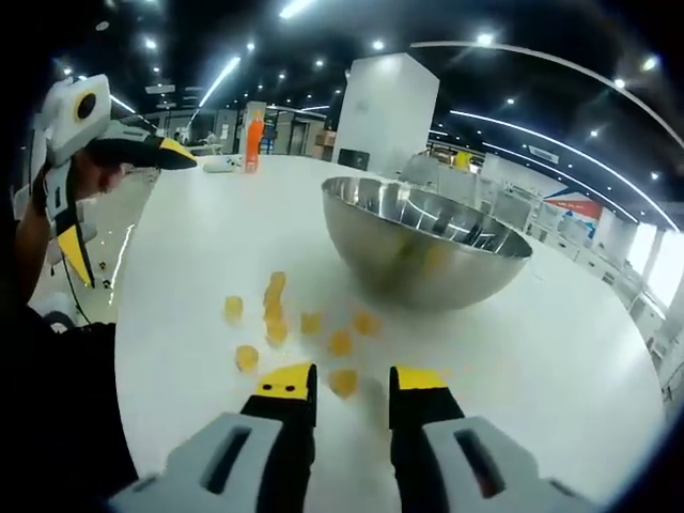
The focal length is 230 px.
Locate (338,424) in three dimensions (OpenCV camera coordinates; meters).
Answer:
(-0.008, 0.088, 0.095)

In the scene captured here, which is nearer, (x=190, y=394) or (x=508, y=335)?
(x=190, y=394)

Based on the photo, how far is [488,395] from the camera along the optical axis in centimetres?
11.7

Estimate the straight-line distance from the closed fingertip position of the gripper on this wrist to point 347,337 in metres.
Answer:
0.032

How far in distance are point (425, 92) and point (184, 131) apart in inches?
263.43

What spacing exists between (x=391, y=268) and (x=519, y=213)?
90.64 inches

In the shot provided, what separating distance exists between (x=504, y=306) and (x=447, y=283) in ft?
0.563

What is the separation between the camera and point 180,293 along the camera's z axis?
15.1 centimetres

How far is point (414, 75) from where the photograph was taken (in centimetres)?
237.5

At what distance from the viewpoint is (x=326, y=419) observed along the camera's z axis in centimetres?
9.7

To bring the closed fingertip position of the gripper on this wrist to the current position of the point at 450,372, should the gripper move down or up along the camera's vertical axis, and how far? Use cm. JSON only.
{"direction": "down", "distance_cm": 2.7}

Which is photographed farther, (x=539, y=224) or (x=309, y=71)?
(x=309, y=71)

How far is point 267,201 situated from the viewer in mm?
421

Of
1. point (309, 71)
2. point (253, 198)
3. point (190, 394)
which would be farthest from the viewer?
point (309, 71)

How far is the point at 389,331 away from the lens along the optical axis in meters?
0.168

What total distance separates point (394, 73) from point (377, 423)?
11.290ft

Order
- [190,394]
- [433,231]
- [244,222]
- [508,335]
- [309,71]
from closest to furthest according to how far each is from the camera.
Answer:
[190,394], [508,335], [433,231], [244,222], [309,71]

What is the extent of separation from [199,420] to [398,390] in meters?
0.103

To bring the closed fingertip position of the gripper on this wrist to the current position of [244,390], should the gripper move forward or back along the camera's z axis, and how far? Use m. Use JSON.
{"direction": "back", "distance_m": 0.028}

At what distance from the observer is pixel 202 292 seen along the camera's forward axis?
0.160 meters

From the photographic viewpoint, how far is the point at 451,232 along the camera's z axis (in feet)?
0.750

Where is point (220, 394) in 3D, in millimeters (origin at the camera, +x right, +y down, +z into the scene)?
(-74, 76, 92)

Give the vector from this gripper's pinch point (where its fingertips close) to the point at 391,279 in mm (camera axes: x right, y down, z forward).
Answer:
(14, -42, 19)

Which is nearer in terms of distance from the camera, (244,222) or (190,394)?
(190,394)

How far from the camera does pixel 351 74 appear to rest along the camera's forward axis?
2.713 m

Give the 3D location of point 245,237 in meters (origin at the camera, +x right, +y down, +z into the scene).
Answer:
(-0.137, -0.026, 0.263)

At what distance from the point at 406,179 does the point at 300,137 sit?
4570 mm
